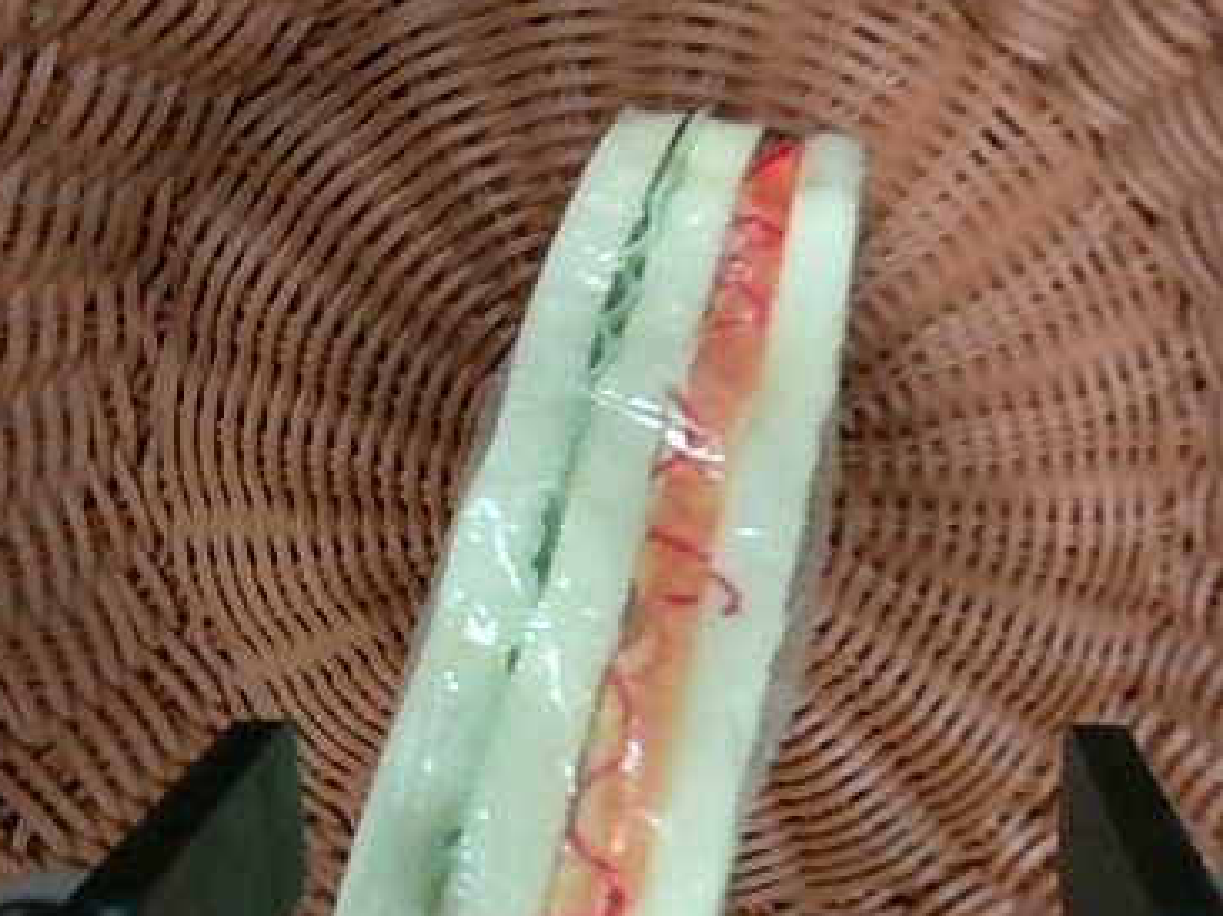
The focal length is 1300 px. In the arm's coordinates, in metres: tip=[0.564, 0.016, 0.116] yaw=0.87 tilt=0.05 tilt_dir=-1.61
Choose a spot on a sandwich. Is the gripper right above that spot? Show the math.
Sandwich: pixel (619, 616)
Going straight down, the gripper lands at: (704, 682)
Gap right in the image ≈ -0.012 m
Gap up in the image ≈ 0.008 m
Image right, in the arm's axes = (cos(yaw), sin(yaw)) = (cos(0.87), sin(0.87)) = (0.645, 0.764)
Image up, in the arm's axes = (-sin(yaw), cos(yaw)) = (-0.764, 0.645)
Move = gap right × image right + gap up × image up = -0.012 × (0.645, 0.764) + 0.008 × (-0.764, 0.645) = (-0.014, -0.004) m
New position = tip + move = (0.564, 0.016) + (-0.014, -0.004) = (0.550, 0.012) m
Distance to move = √((-0.014)² + (-0.004)²) = 0.015 m
Lined up (within 0.02 m)? 0.015 < 0.02, so yes
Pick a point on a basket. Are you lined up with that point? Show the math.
Basket: pixel (115, 279)
Going straight down, the gripper lands at: (704, 682)
Gap right in the image ≈ -0.126 m
Gap up in the image ≈ 0.044 m
Image right, in the arm's axes = (cos(yaw), sin(yaw)) = (cos(0.87), sin(0.87)) = (0.645, 0.764)
Image up, in the arm's axes = (-sin(yaw), cos(yaw)) = (-0.764, 0.645)
Move = gap right × image right + gap up × image up = -0.126 × (0.645, 0.764) + 0.044 × (-0.764, 0.645) = (-0.115, -0.068) m
New position = tip + move = (0.564, 0.016) + (-0.115, -0.068) = (0.449, -0.052) m
Distance to move = √((-0.115)² + (-0.068)²) = 0.134 m
Lined up (within 0.02 m)? 0.134 ≥ 0.02, so no
